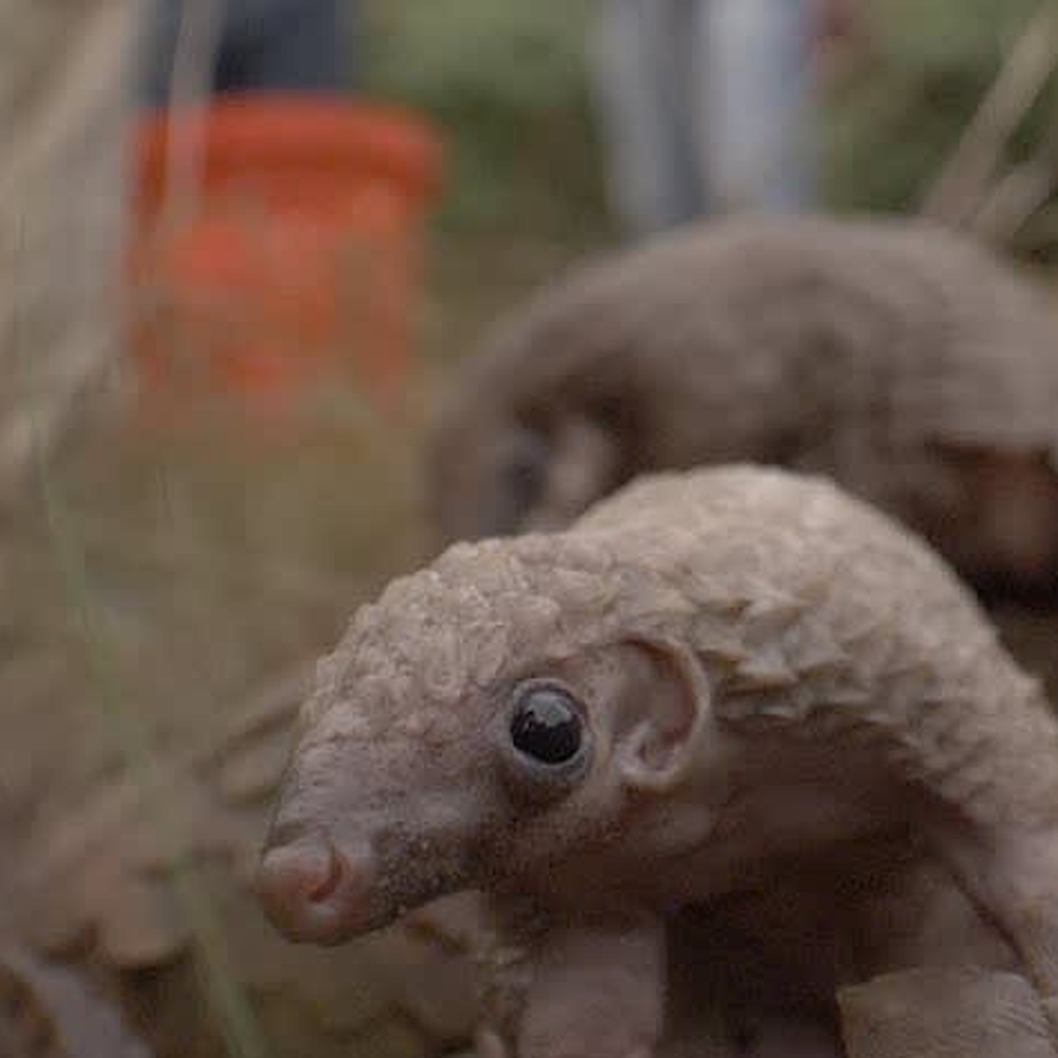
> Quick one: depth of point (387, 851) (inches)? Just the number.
25.1
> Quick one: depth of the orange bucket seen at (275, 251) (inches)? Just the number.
92.3
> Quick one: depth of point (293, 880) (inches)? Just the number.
24.7
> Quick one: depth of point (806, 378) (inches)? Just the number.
50.9
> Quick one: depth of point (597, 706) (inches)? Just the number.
26.2
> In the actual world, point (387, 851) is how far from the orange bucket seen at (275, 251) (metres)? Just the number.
1.807
